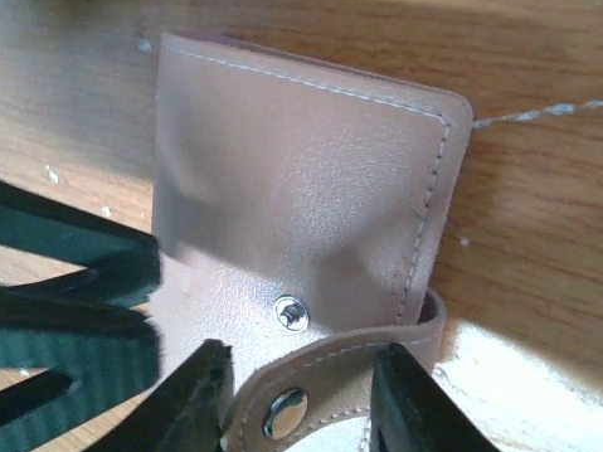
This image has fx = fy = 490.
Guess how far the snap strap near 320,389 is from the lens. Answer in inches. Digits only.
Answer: 3.5
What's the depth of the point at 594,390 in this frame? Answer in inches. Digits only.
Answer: 3.8
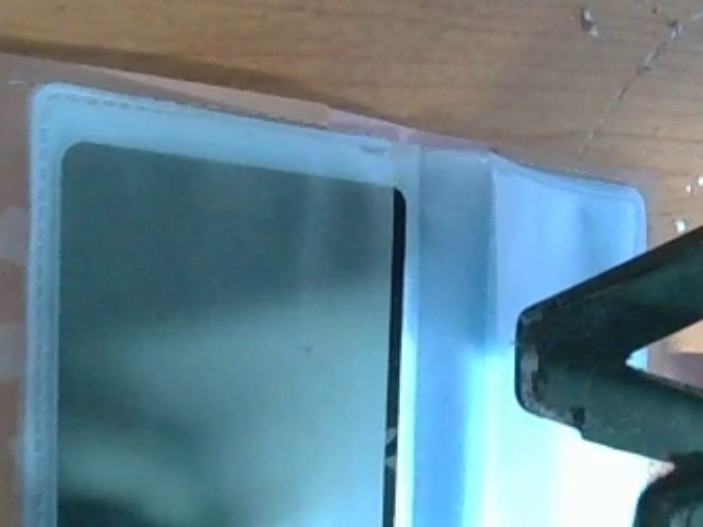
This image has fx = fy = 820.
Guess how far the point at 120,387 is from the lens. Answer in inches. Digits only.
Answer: 3.9
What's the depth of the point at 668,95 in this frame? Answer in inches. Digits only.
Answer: 7.8
